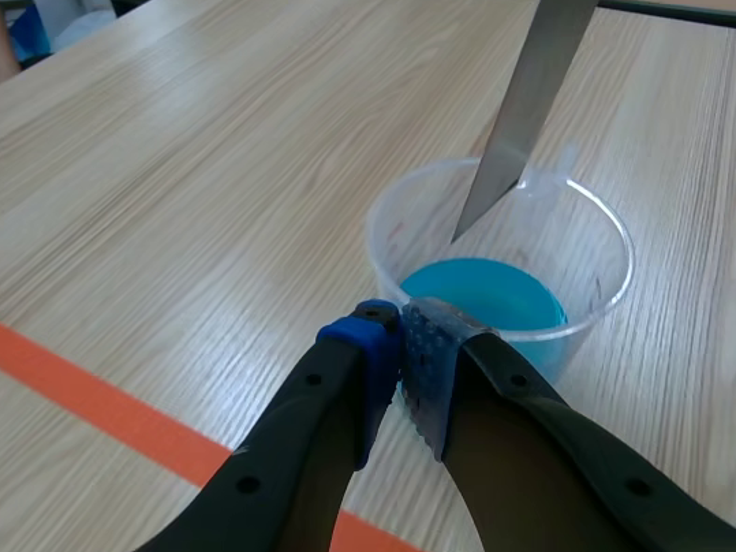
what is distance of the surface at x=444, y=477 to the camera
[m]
The surface at x=444, y=477 sits 0.221m from the camera.

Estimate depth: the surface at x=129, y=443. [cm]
The distance from the camera to the surface at x=129, y=443 is 23.4cm.

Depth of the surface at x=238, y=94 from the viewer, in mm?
The surface at x=238, y=94 is at a depth of 439mm.

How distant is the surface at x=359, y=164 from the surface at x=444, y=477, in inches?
In the real scene, the surface at x=444, y=477 and the surface at x=359, y=164 are separated by 8.8in, point to point.

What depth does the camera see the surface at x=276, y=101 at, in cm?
The surface at x=276, y=101 sits 42.9cm from the camera.

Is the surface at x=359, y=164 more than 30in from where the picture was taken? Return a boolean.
False

